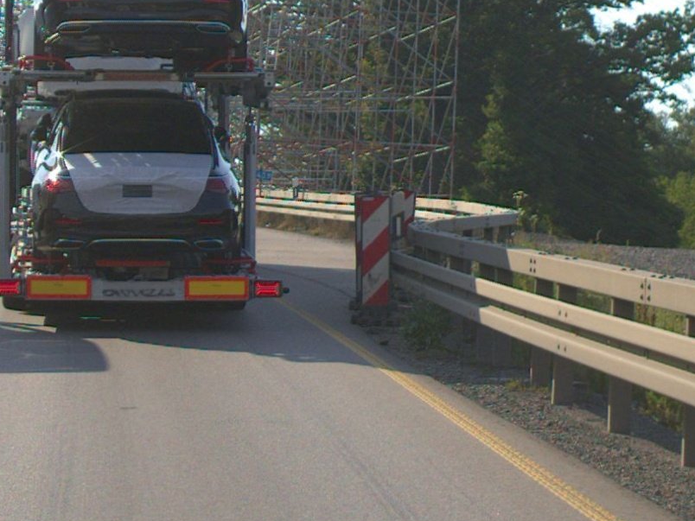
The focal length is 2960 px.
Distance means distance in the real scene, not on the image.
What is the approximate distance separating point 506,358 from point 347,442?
7005mm

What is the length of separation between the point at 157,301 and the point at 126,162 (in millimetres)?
2129

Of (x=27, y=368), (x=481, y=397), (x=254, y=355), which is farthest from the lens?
(x=254, y=355)

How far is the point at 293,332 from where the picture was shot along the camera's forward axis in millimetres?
25874

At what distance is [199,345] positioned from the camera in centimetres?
2485

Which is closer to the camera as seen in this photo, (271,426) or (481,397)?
(271,426)

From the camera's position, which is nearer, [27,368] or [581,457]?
[581,457]

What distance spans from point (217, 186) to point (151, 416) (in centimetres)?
783

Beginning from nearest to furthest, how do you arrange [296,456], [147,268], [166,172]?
1. [296,456]
2. [166,172]
3. [147,268]

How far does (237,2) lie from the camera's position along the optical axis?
24903mm

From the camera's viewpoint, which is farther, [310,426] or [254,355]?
[254,355]

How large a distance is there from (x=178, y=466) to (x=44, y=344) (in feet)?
32.5

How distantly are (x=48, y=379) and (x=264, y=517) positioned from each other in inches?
313

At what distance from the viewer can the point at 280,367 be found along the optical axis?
71.0ft

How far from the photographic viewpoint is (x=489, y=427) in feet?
55.9

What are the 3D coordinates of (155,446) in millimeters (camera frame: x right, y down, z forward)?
(-1020, 980, 15721)

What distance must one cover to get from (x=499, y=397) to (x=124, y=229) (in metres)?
6.46

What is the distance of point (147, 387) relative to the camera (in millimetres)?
19762

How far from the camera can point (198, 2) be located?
25.1 m

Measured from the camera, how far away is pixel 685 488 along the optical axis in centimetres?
1426

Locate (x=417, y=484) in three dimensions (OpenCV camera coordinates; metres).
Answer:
(0.33, 1.06, 14.12)

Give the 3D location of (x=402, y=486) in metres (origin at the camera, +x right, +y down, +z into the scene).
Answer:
(0.26, 1.05, 13.98)

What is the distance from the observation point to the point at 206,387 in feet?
65.0
